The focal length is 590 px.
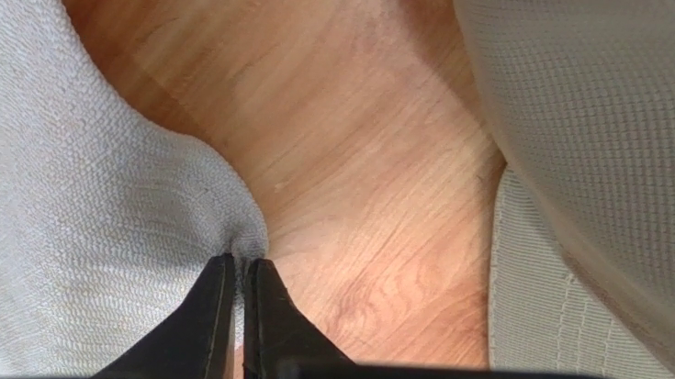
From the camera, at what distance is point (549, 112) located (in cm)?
8.8

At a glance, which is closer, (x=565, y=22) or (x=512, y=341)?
(x=565, y=22)

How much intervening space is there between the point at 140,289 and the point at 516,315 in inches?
3.90

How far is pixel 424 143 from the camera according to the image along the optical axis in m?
0.143

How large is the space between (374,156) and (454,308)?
0.179 feet

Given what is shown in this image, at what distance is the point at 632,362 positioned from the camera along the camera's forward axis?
0.152 m

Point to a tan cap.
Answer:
[651, 111]

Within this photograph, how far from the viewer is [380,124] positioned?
0.139 metres

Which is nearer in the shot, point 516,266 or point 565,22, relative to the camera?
point 565,22

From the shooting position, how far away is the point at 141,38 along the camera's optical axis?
0.122 m

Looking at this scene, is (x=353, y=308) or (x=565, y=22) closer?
(x=565, y=22)

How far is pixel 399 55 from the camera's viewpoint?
13.1 cm

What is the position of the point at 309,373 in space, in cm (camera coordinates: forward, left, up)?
(3.5, 0.2, -1.1)

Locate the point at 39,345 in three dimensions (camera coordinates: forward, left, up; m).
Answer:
(0.162, 0.087, -0.046)

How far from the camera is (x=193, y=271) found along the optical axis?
15.1 centimetres

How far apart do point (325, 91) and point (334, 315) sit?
67mm

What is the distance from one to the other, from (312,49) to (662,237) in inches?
2.94

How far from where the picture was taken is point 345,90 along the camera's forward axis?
0.134 meters
